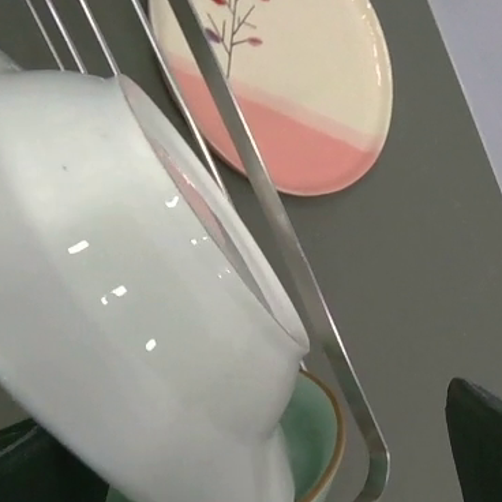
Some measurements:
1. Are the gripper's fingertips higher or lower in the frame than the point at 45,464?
The gripper's fingertips are higher in the frame.
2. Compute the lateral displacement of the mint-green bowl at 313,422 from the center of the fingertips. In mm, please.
The arm's lateral step to align the jaws with the mint-green bowl at 313,422 is 11mm right.
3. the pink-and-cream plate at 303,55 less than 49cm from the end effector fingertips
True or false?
true
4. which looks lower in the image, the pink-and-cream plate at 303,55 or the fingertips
In the image, the fingertips appear lower than the pink-and-cream plate at 303,55.
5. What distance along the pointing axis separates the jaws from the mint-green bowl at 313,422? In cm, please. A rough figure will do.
For the fingertips to be even with the mint-green bowl at 313,422, the arm must advance 5cm.
